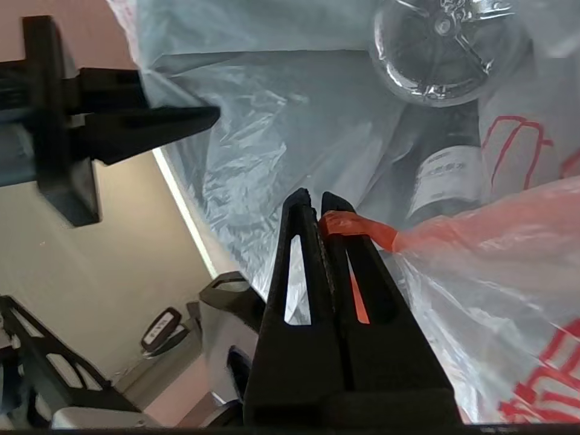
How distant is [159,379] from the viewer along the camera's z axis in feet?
3.45

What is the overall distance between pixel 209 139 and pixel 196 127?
0.02 metres

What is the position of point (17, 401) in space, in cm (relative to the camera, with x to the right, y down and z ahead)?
(-33.8, 22.9, 47.4)

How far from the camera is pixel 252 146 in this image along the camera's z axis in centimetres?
24.2

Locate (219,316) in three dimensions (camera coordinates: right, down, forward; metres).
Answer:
(-0.089, 0.125, 0.489)

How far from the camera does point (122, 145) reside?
20.4cm

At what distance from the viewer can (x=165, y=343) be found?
0.46 meters

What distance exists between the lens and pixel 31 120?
0.19 metres

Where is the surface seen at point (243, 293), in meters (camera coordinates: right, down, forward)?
(-0.057, 0.094, 0.480)

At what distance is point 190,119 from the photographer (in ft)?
0.71

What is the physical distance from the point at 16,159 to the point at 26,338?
0.36 meters

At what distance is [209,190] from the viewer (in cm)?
25.0

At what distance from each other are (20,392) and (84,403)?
14.0 cm

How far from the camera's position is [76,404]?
39.7 cm

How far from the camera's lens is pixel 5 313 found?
1.595ft

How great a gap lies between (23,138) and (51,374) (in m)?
0.34
